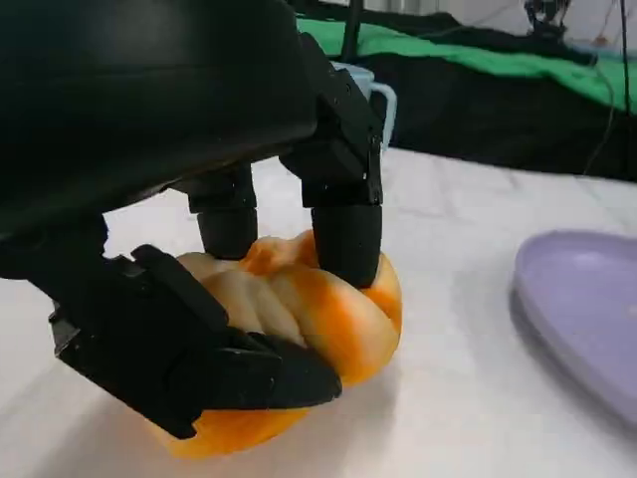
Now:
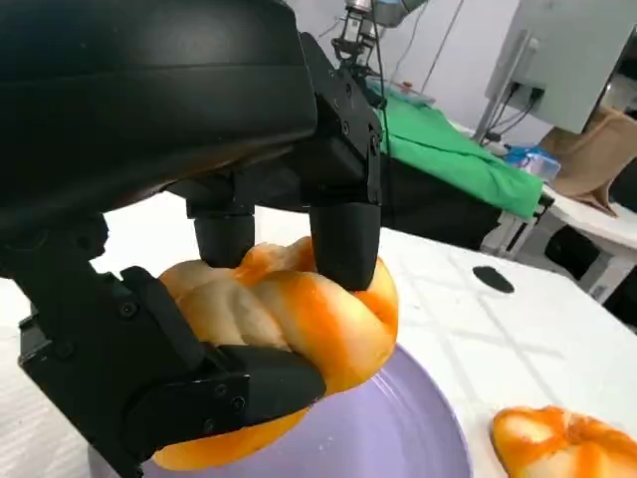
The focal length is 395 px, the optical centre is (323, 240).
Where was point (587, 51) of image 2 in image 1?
out of view
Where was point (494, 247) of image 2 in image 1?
out of view
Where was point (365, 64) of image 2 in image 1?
[559, 23]
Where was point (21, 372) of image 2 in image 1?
[427, 294]
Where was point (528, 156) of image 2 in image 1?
out of view
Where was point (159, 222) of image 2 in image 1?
[440, 187]
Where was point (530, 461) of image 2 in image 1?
out of view
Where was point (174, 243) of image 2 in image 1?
[463, 203]
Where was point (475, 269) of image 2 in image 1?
out of view
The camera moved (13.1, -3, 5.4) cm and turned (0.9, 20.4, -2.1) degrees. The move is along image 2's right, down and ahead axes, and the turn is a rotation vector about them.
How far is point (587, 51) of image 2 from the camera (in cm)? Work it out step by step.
In image 1: out of view, so can't triangulate
Depth ≈ 96.6 cm
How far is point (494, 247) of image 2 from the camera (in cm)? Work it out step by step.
In image 1: out of view, so can't triangulate
Depth ≈ 80.2 cm
